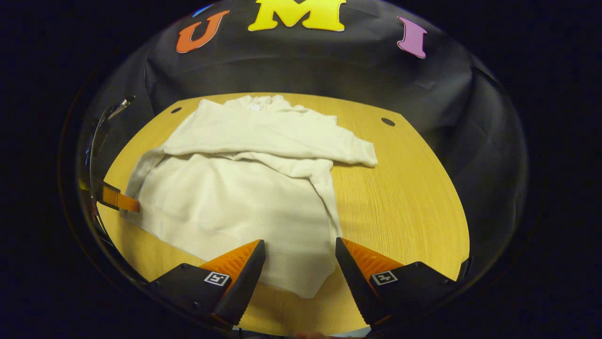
1. Camera distance of the spot at pixel [266, 183]?
A) 0.346 m
B) 0.228 m
B
2. Estimate how far the spot at pixel [218, 236] lies from the spot at pixel [298, 107] in the physical scene.
A) 0.199 m
B) 0.412 m
B
3. Range to the spot at pixel [347, 228]?
A) 0.198 m
B) 0.112 m
C) 0.352 m
A
4. depth of the spot at pixel [369, 187]
A) 0.253 m
B) 0.125 m
C) 0.178 m
A
5. From this vantage point, how far off is the spot at pixel [271, 232]?
A) 0.254 m
B) 0.178 m
B
6. quick q: the spot at pixel [218, 236] farther from cam than the spot at pixel [298, 107]?
A) Yes
B) No
B
